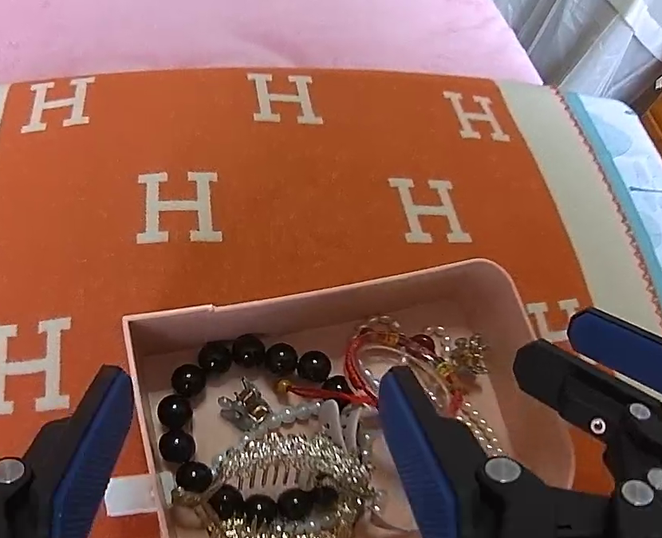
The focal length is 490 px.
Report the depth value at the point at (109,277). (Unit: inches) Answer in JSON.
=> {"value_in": 9.0}
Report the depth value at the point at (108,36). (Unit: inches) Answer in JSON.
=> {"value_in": 18.9}
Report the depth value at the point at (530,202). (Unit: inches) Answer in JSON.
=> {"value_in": 12.8}
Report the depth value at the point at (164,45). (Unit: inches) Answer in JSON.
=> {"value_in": 19.4}
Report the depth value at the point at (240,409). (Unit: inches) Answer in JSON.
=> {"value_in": 8.2}
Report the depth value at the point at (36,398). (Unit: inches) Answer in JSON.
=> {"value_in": 7.6}
